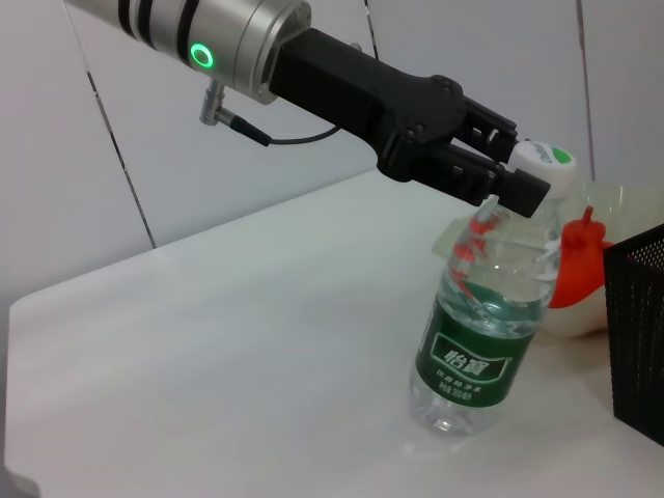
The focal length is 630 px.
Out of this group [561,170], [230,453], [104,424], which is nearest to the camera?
[561,170]

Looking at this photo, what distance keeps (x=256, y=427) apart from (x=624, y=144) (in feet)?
1.436

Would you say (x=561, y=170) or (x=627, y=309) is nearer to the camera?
(x=561, y=170)

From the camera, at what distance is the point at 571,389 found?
1.354ft

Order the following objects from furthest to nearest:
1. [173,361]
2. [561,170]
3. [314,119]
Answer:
1. [314,119]
2. [173,361]
3. [561,170]

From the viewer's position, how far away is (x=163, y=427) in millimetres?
480

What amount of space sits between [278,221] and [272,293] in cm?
23.2

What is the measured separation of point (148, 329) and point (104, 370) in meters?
0.073

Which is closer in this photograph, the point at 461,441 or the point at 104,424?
the point at 461,441

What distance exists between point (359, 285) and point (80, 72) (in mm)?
464

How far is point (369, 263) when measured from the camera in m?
0.676

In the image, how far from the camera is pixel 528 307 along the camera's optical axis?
324mm

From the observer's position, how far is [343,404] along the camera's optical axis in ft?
1.490

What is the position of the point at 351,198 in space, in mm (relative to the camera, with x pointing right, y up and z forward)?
(18, 74, 897)

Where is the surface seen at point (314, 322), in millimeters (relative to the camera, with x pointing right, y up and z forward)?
(-22, -67, 580)

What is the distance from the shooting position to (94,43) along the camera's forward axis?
799 mm

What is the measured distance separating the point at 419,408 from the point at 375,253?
0.313 metres

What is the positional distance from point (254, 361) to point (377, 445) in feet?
0.555

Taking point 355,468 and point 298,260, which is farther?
point 298,260

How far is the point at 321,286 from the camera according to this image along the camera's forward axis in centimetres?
64.9

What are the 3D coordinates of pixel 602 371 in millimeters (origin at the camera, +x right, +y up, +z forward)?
(175, -81, 422)

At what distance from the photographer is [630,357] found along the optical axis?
347 mm

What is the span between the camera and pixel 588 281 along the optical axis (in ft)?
1.455
